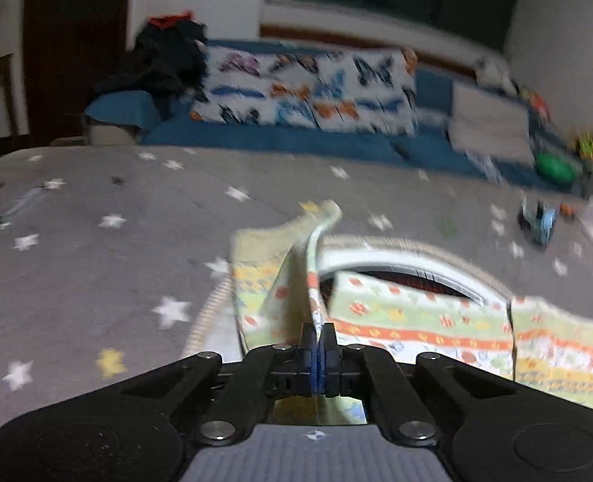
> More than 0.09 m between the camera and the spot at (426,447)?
No.
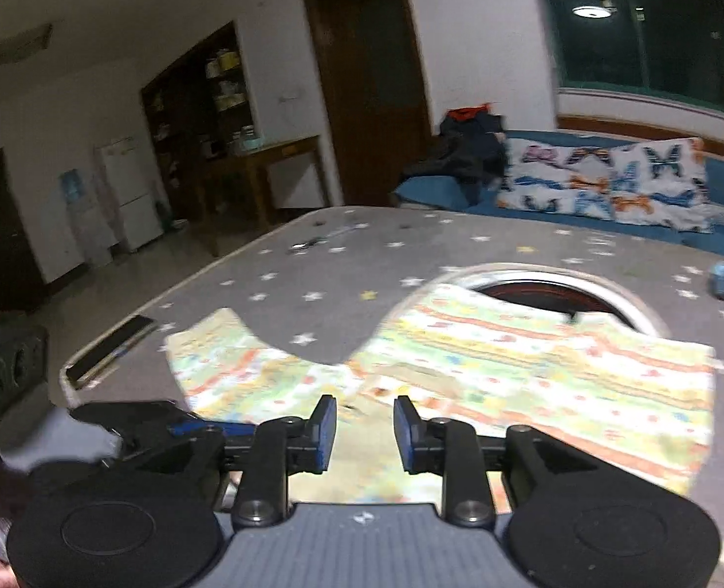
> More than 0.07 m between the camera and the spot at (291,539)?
No.
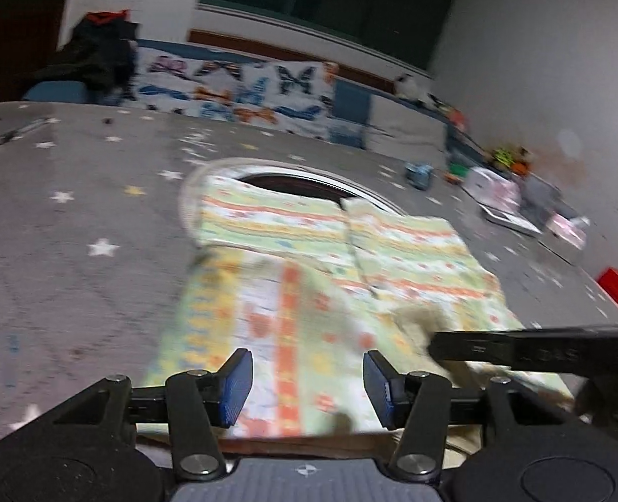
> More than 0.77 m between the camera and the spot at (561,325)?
No.
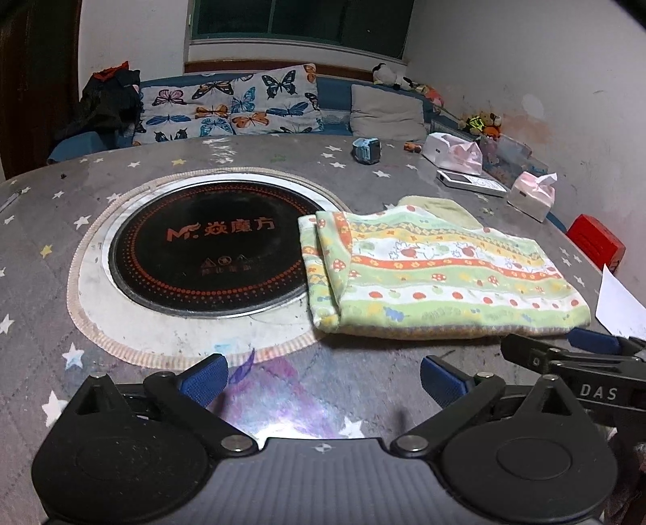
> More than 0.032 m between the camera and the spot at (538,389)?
Yes.
